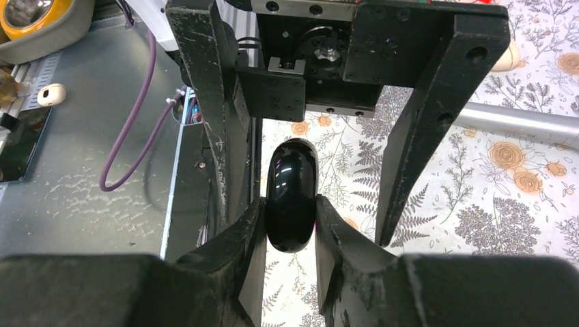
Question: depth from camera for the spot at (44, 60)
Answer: Somewhere near 26.4 in.

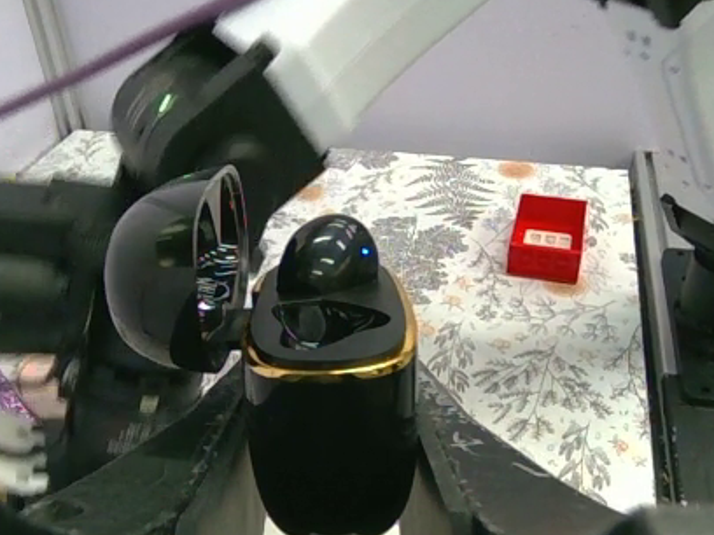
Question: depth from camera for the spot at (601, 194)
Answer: Somewhere near 32.0 in.

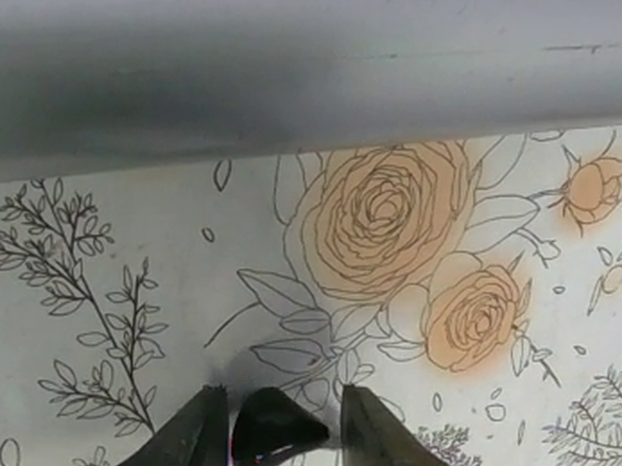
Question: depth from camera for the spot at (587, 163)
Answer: Somewhere near 6.7 in.

